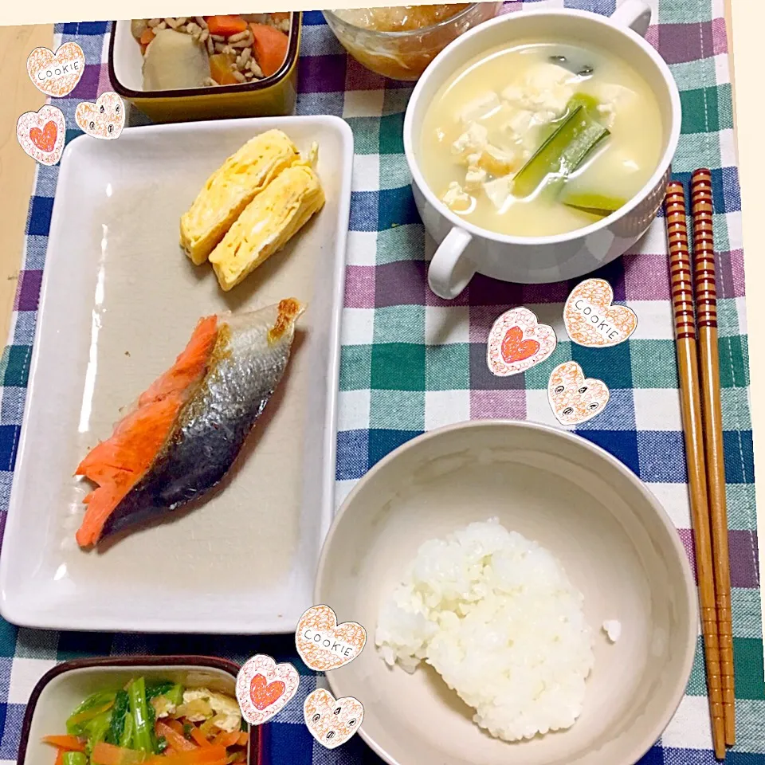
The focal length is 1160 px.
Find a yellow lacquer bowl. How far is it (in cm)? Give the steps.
Location: (203, 98)
Edges: (109, 77), (296, 92)
Apparent size = sqrt((296 - 109)^2 + (92 - 77)^2) = 188 px
Actual size: about 8.0 cm
Depth = focal length * actual size / apparent size = 1160 * 8.0 / 188 = 49.4 cm
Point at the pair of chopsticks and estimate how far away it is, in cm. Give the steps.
Location: (704, 440)
Edges: (692, 177), (724, 755)
Apparent size = sqrt((724 - 692)^2 + (755 - 177)^2) = 579 px
Actual size: about 21.7 cm
Depth = focal length * actual size / apparent size = 1160 * 21.7 / 579 = 43.5 cm
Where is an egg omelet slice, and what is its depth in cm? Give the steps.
Location: (233, 190)
Edges: (184, 249), (284, 135)
Apparent size = sqrt((284 - 184)^2 + (249 - 135)^2) = 152 px
Actual size: about 6.3 cm
Depth = focal length * actual size / apparent size = 1160 * 6.3 / 152 = 48.1 cm
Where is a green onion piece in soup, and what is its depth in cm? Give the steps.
Location: (560, 151)
Edges: (514, 193), (595, 120)
Apparent size = sqrt((595 - 514)^2 + (193 - 120)^2) = 109 px
Actual size: about 4.1 cm
Depth = focal length * actual size / apparent size = 1160 * 4.1 / 109 = 43.6 cm
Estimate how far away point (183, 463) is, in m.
0.46
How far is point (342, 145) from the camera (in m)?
0.48
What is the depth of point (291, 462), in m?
0.46
